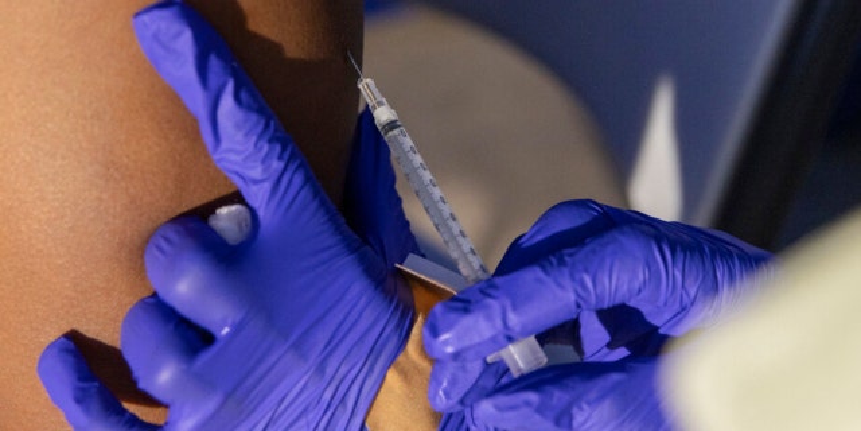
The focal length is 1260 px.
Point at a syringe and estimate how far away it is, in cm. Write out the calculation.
Location: (441, 217)
Edges: (347, 53), (530, 371)
Apparent size = sqrt((530 - 347)^2 + (371 - 53)^2) = 367 px
Real size: about 11.5 cm
Distance from the camera = focal length * real size / apparent size = 1260 * 11.5 / 367 = 39.5 cm
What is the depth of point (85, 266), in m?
0.327
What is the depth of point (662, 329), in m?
0.407
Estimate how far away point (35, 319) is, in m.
0.334
